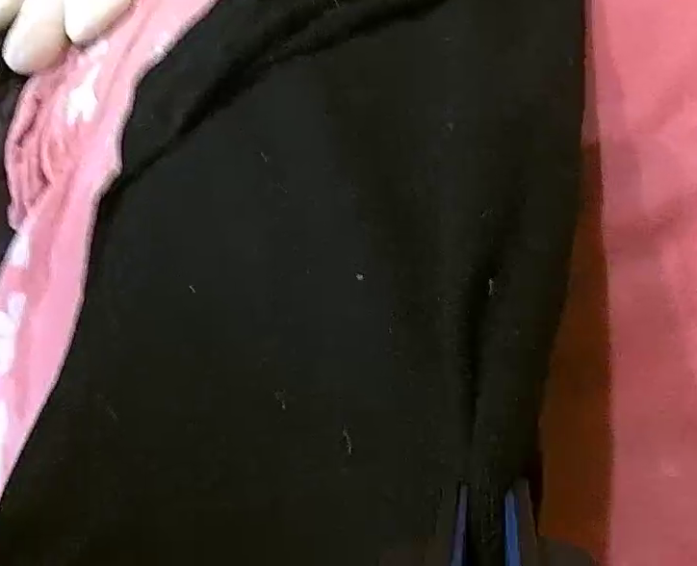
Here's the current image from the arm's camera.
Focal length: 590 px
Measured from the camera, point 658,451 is 7.3 in away.
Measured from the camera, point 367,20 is 12.6 in away.
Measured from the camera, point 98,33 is 37.1 in away.
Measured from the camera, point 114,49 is 34.8 in away.
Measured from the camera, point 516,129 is 8.2 in away.
